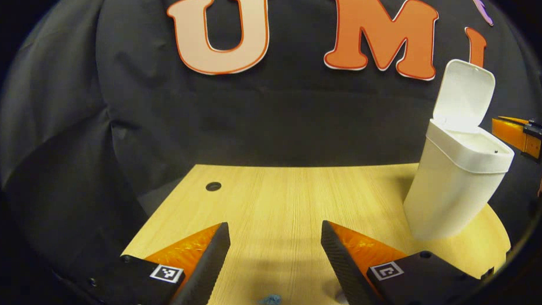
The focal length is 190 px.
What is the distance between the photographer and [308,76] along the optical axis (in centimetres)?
42.2

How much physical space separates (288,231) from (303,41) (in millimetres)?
488

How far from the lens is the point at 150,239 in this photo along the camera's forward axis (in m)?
0.315

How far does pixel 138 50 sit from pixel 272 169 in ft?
2.005

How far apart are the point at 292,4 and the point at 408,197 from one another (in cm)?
60.8

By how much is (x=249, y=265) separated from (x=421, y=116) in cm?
64.7

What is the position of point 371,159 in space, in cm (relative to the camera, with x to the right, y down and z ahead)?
(32.0, 2.8, 53.8)

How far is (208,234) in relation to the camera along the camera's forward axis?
0.125m

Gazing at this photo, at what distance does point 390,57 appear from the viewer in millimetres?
348

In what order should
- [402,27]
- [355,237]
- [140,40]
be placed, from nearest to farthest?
[355,237], [402,27], [140,40]

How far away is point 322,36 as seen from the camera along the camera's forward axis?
0.356 m

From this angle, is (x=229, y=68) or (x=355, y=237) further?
(x=229, y=68)

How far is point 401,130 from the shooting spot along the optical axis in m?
0.482

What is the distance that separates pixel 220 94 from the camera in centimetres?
47.3

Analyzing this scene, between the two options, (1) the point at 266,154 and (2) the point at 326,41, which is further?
(1) the point at 266,154

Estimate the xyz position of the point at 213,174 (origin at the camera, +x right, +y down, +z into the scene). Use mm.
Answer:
(-175, 76, 553)

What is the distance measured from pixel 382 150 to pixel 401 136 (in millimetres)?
85

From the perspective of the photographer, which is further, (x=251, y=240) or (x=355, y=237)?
(x=251, y=240)

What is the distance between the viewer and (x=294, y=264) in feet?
0.912

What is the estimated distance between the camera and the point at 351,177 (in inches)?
19.24

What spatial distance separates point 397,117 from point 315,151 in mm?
286

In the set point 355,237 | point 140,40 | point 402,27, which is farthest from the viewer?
point 140,40

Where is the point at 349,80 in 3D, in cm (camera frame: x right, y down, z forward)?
(19.9, -20.6, 41.5)
